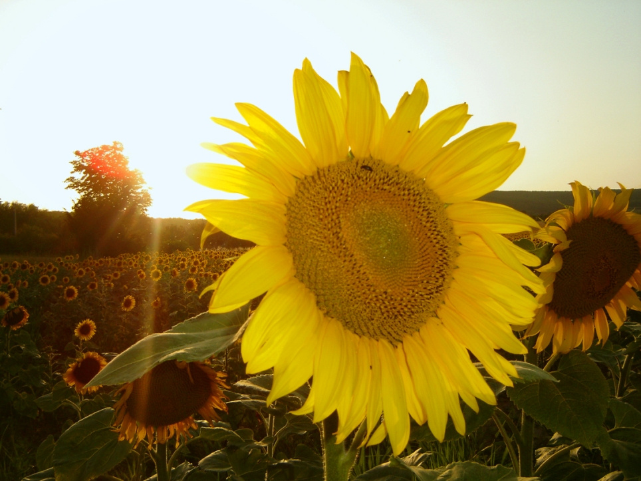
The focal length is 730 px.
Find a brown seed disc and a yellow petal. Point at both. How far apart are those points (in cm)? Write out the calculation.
Brown seed disc: at (372, 247), depth ≈ 60.4 cm
Yellow petal: at (393, 398), depth ≈ 57.5 cm
Offset in the image plane ≈ 12.0 cm
Depth offset = 60.4 - 57.5 = 2.9 cm
Total distance = √(offset in the image plane² + depth offset²) = √(12.0² + 2.9²) = 12.3 cm
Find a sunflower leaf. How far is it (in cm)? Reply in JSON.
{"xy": [174, 346], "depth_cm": 50.4}
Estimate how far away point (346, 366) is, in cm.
56.6
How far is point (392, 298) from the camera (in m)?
0.608
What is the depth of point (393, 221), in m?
0.628
